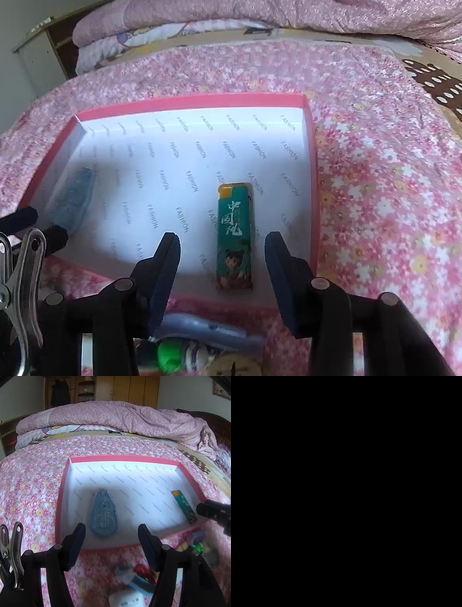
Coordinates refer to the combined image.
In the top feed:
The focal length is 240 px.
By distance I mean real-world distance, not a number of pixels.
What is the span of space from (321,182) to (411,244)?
8.8cm

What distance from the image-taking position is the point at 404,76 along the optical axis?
0.907ft

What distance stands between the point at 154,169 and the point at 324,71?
287 mm

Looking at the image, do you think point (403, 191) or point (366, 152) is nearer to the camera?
point (403, 191)

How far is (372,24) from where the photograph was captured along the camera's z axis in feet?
1.290

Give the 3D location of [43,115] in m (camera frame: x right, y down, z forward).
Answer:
(-0.400, -0.151, 0.380)

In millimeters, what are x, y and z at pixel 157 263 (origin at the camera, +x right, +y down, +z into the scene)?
(-29, 31, 90)

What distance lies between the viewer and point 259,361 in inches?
4.73

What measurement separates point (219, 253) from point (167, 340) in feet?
0.224

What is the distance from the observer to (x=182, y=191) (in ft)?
0.657

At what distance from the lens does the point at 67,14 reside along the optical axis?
3.044 ft

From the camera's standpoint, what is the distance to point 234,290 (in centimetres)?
14.9

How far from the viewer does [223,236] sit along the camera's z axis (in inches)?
6.40

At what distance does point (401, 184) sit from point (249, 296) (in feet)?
0.457

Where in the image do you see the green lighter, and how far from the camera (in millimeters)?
(234, 234), 161 millimeters

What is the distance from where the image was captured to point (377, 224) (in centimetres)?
15.0

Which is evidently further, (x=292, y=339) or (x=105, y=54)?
(x=105, y=54)

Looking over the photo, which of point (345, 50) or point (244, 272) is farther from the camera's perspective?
point (345, 50)
